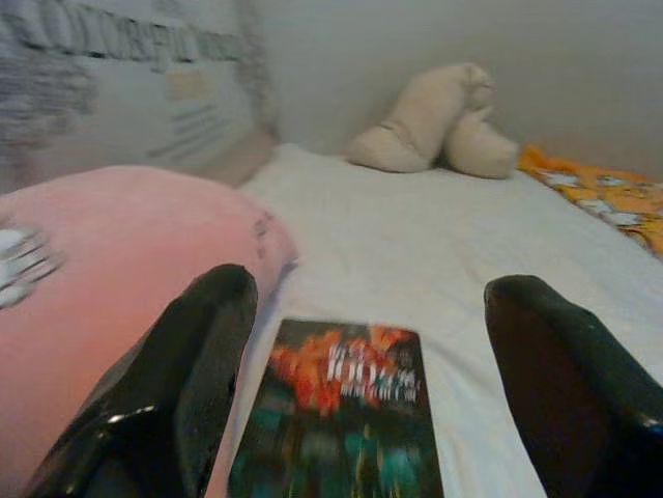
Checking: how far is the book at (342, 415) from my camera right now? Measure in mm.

341

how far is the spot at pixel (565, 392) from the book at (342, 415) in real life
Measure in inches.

11.6

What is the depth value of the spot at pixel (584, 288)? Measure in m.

0.611

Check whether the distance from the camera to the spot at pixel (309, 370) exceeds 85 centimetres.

Nope

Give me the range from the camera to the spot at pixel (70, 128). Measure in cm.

45.5

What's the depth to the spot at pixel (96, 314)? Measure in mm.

252

